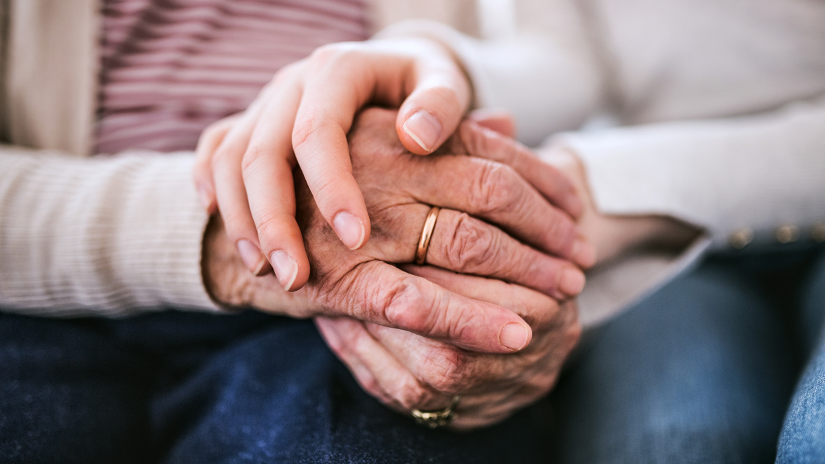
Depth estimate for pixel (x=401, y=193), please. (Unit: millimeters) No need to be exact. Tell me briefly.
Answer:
Approximately 172 mm.
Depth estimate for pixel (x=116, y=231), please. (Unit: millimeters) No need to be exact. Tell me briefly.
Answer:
Approximately 195 mm.
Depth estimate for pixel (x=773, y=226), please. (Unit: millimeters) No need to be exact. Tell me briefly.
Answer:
Approximately 237 mm.
